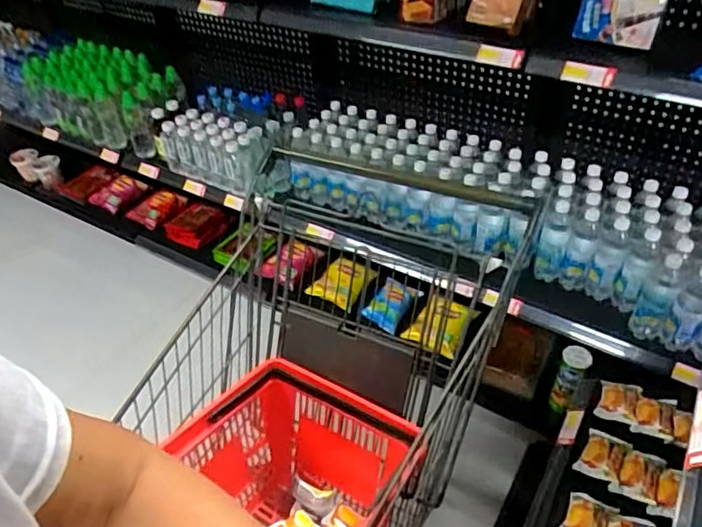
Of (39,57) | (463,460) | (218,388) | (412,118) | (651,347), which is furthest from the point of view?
(39,57)

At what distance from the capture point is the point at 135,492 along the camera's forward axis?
334mm

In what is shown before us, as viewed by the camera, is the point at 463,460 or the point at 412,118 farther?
the point at 412,118

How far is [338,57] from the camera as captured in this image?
4.907 ft

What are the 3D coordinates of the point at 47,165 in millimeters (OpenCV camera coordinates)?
(-1106, -358, 2052)

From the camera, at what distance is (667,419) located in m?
1.09

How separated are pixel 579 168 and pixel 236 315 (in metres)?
0.94

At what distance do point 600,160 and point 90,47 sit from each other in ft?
5.17

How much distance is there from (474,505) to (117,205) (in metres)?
1.52

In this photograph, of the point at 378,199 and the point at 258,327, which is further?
the point at 378,199

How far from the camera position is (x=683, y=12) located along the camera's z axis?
3.559ft

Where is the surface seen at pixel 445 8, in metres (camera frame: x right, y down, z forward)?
(0.194, -0.522, 1.153)

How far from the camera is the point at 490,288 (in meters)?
1.37

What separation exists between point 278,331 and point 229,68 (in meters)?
1.00

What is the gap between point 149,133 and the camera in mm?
1664

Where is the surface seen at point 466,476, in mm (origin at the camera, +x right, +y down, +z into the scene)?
(290, 535, 1412)

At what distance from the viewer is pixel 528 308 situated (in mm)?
1362

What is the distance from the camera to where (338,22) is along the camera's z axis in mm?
1234

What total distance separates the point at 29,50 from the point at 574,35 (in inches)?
65.65

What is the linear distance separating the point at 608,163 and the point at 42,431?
1.37 m

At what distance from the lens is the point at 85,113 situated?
1.72 metres

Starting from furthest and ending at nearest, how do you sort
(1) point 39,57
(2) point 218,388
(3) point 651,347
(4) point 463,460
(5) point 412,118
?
1. (1) point 39,57
2. (5) point 412,118
3. (4) point 463,460
4. (3) point 651,347
5. (2) point 218,388

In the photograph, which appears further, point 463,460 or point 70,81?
point 70,81
